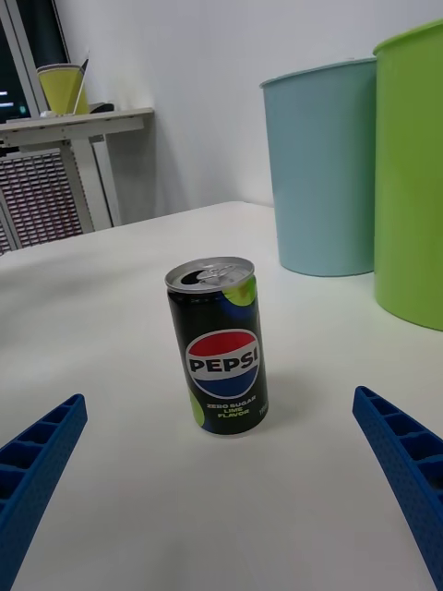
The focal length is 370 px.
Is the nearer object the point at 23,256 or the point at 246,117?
the point at 23,256

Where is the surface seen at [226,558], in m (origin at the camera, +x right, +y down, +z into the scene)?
(0.004, 0.117, 0.161)

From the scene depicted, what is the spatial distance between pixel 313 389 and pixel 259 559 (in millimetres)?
121

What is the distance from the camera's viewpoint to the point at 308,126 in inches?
14.59

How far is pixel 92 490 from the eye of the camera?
0.667ft

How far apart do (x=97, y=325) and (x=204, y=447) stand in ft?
0.74

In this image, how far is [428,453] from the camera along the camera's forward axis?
10.9cm

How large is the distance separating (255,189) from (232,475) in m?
0.82

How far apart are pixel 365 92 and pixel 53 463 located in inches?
15.44

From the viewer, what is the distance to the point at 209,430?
0.23m

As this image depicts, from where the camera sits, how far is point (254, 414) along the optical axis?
22.4 cm

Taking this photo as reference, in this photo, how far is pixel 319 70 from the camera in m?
0.34

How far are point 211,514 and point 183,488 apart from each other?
23mm

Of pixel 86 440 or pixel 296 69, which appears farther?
pixel 296 69

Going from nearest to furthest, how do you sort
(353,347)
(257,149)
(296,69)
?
(353,347) → (296,69) → (257,149)

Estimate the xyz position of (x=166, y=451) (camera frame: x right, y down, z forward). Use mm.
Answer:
(-31, 94, 223)

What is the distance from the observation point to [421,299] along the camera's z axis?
0.30 metres

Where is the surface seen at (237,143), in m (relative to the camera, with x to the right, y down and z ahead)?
(0.052, -0.401, 0.937)

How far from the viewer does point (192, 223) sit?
2.671 ft

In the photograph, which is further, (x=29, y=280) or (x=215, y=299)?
(x=29, y=280)

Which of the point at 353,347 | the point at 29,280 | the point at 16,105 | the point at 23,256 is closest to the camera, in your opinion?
the point at 353,347

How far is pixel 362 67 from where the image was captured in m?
0.34

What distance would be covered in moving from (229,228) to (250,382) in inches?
21.32
